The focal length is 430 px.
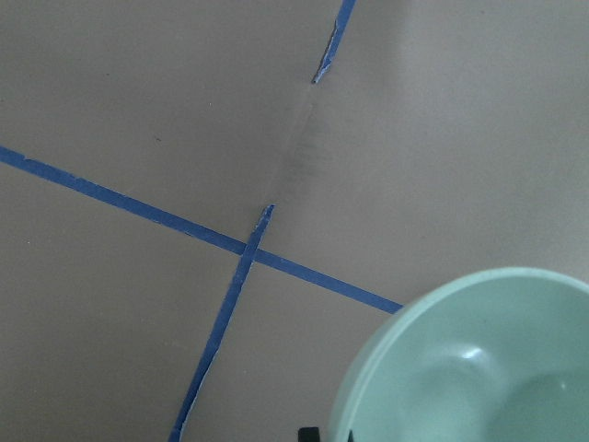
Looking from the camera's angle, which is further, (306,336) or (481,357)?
(306,336)

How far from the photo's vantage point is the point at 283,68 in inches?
13.65

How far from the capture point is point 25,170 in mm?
294

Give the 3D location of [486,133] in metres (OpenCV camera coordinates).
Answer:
(0.175, -0.083, 0.391)

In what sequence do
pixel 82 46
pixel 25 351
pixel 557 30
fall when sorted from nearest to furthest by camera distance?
1. pixel 25 351
2. pixel 82 46
3. pixel 557 30

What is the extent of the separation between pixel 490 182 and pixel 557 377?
23.1 cm

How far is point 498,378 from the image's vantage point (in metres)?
0.197

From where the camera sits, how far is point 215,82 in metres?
0.332

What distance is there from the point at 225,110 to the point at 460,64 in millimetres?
220

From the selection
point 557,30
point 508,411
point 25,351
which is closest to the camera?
point 508,411

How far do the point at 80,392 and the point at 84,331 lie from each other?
0.042 m

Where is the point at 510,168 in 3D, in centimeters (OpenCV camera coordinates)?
(19.9, -5.1, 39.5)

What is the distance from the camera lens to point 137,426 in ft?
0.990

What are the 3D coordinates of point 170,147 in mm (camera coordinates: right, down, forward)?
(-93, -57, 320)

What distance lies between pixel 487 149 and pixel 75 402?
1.279ft

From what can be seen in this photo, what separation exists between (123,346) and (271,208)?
146 millimetres

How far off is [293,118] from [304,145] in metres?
0.023

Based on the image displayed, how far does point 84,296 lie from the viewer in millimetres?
299

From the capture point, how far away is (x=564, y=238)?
0.404m

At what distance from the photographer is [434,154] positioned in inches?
14.81

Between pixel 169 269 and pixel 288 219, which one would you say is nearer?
pixel 169 269

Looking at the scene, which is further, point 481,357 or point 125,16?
point 125,16

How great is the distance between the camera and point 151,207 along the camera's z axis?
0.313m
